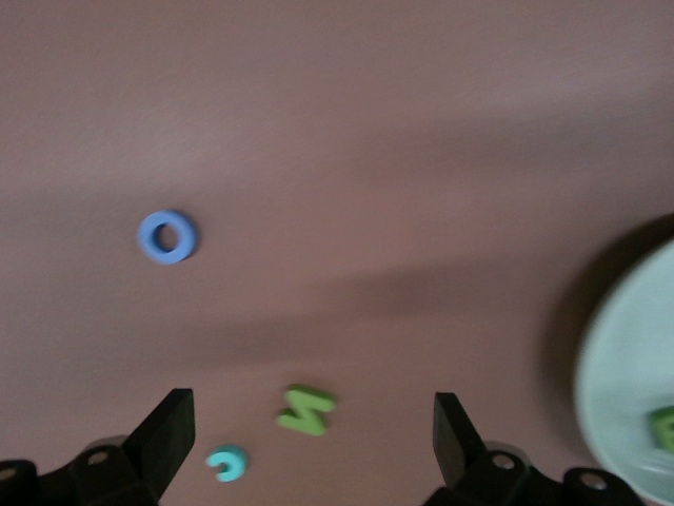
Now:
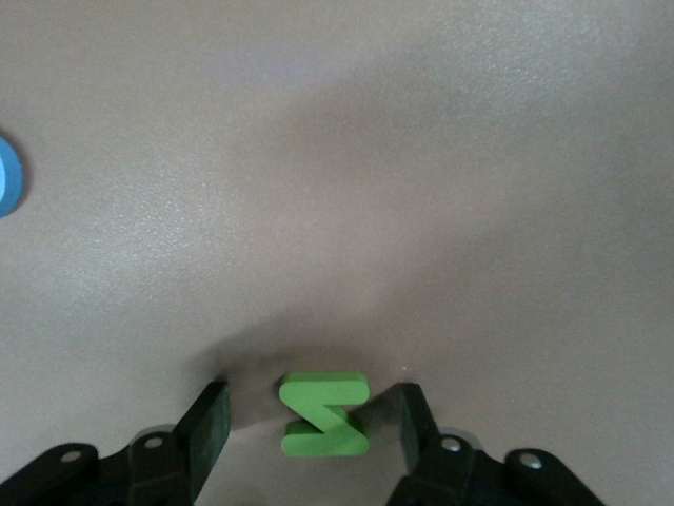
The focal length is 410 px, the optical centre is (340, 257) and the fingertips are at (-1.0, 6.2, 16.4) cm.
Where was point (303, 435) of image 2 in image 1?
[291, 417]
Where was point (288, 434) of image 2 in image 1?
[280, 415]
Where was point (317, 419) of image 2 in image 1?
[301, 412]
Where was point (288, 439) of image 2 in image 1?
[281, 416]
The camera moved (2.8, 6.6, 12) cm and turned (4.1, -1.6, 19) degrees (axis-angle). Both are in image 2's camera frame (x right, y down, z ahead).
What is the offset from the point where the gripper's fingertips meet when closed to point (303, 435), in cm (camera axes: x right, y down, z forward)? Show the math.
In image 1: (291, 417)
Lens distortion: small
Corrected for the turn = (291, 417) rotated by (-4.1, 1.6, -19) degrees = (362, 457)
Shift in x = 362 − 303 = 59 px
Pixels from centre = 362 − 340 = 22 px
Depth = (focal length × move right − pixels from centre × move ahead) / shift = (410 × 2.8 − 22 × 12) / 59 = (1148 − 264) / 59 = 884 / 59 = 15.0 cm
Right of the camera = (x − centre x) × depth / focal length = (303 − 340) × 15.0 / 410 = -1.4 cm
Down from the camera = (y − centre y) × depth / focal length = (435 − 257) × 15.0 / 410 = 6.5 cm
From the fingertips = (right, down, depth) − fingertips = (-1.4, 6.5, 15.0) − (-1.0, 6.2, 16.4) = (-0.4, 0.3, -1.4) cm
Between the fingers? yes
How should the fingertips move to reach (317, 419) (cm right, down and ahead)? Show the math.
In image 1: (301, 412)
Lens distortion: small
Corrected for the turn = (301, 412) rotated by (-4.1, 1.6, -19) degrees = (370, 448)
Shift in x = 370 − 317 = 53 px
Pixels from centre = 370 − 340 = 30 px
Depth = (focal length × move right − pixels from centre × move ahead) / shift = (410 × 2.8 − 30 × 12) / 53 = (1148 − 360) / 53 = 788 / 53 = 14.9 cm
Right of the camera = (x − centre x) × depth / focal length = (317 − 340) × 14.9 / 410 = -0.8 cm
Down from the camera = (y − centre y) × depth / focal length = (419 − 257) × 14.9 / 410 = 5.9 cm
From the fingertips = (right, down, depth) − fingertips = (-0.8, 5.9, 14.9) − (-1.0, 6.2, 16.4) = (0.2, -0.3, -1.5) cm
Between the fingers? yes
